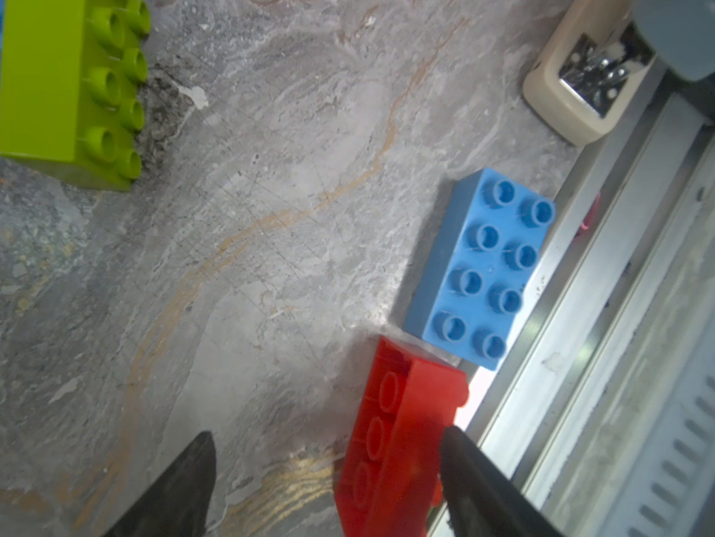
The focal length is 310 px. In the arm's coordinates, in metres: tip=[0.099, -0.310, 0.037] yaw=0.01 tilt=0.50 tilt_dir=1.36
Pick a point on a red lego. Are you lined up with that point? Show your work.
Red lego: at (394, 439)
Going straight down, the gripper lands at: (315, 408)
Error right in the image: about 0.021 m
Error up in the image: about 0.003 m
Image right, in the arm's axes = (cos(yaw), sin(yaw)) = (cos(0.01), sin(0.01)) = (1.000, 0.010)
Image up, in the arm's axes = (-sin(yaw), cos(yaw)) = (-0.010, 1.000)
Move = error right * image right + error up * image up = 0.021 * (1.000, 0.010) + 0.003 * (-0.010, 1.000) = (0.021, 0.003) m
New position = tip + move = (0.099, -0.310) + (0.021, 0.003) = (0.120, -0.307) m
Length of the move = sqrt(0.021^2 + 0.003^2) = 0.021 m
Lined up (within 0.02 m)? 0.021 >= 0.02, so no
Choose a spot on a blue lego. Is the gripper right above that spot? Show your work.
Blue lego: at (481, 268)
Going straight down, the gripper lands at: (315, 408)
Error right in the image: about 0.059 m
Error up in the image: about 0.052 m
Image right, in the arm's axes = (cos(yaw), sin(yaw)) = (cos(0.01), sin(0.01)) = (1.000, 0.010)
Image up, in the arm's axes = (-sin(yaw), cos(yaw)) = (-0.010, 1.000)
Move = error right * image right + error up * image up = 0.059 * (1.000, 0.010) + 0.052 * (-0.010, 1.000) = (0.058, 0.053) m
New position = tip + move = (0.099, -0.310) + (0.058, 0.053) = (0.157, -0.257) m
Length of the move = sqrt(0.058^2 + 0.053^2) = 0.079 m
Lined up (within 0.02 m)? 0.079 >= 0.02, so no
